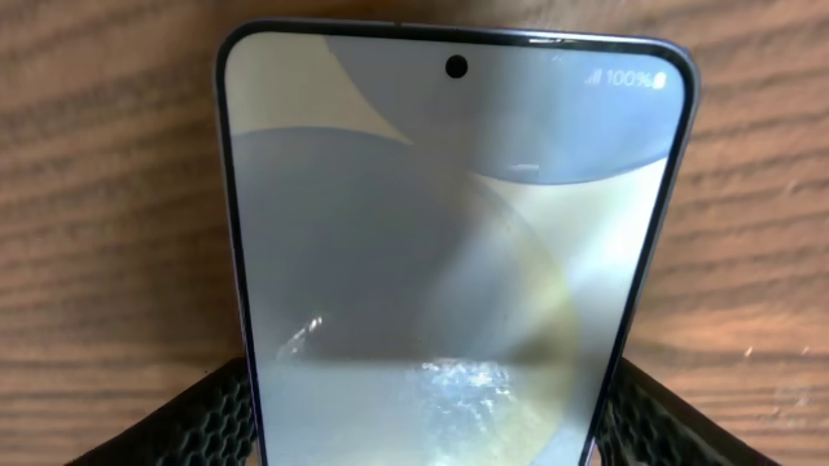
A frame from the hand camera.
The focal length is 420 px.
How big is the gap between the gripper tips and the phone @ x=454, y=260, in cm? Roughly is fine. 4cm
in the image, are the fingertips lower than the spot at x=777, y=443 no
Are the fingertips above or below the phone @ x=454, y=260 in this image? below
